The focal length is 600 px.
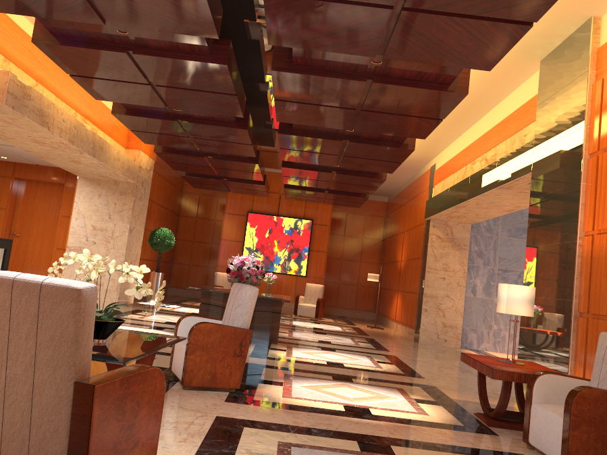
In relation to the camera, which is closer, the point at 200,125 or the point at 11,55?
the point at 11,55

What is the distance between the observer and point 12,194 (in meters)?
14.7

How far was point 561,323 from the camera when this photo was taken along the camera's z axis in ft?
20.4

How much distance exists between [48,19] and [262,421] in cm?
449

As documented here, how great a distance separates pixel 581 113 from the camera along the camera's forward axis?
247 inches

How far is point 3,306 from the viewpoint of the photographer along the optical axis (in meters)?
2.52

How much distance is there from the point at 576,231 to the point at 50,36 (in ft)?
19.5

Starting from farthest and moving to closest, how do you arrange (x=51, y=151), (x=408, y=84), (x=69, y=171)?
(x=69, y=171) > (x=51, y=151) > (x=408, y=84)

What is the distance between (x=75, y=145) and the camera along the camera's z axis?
9607mm

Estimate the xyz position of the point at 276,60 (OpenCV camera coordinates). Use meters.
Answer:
(-0.30, -1.83, 6.47)

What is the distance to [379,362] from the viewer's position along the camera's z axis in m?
8.95

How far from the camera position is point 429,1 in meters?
4.51

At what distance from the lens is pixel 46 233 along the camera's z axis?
1488cm

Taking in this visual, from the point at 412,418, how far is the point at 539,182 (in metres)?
3.46

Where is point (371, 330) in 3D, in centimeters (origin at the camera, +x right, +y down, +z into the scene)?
(170, 259, 1520)

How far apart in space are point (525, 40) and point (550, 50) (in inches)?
16.4

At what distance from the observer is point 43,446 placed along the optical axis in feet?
8.07

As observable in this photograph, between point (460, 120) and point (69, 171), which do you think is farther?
point (69, 171)

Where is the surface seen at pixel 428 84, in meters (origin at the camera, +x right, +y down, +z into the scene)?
(1.36, -1.56, 6.48)

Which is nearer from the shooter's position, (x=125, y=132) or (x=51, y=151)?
(x=51, y=151)

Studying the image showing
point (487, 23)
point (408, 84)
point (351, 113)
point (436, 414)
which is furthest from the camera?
point (351, 113)

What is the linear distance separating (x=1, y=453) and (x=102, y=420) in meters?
0.49

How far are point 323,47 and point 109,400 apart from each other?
4.12 m
